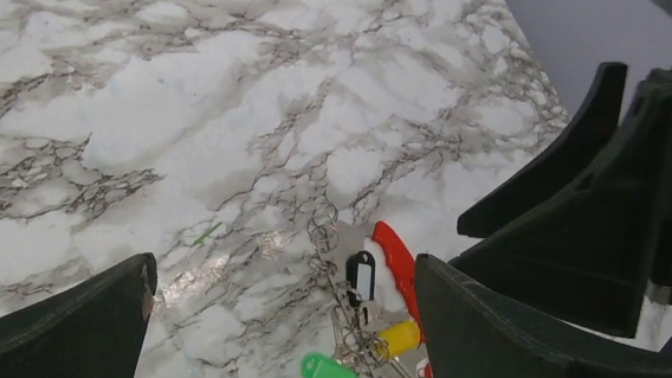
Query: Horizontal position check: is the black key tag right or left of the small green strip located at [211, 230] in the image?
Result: Right
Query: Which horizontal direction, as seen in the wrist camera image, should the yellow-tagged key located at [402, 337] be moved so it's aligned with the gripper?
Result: Left
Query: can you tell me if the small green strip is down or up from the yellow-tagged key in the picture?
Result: Up
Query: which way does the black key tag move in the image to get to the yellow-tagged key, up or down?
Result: Down
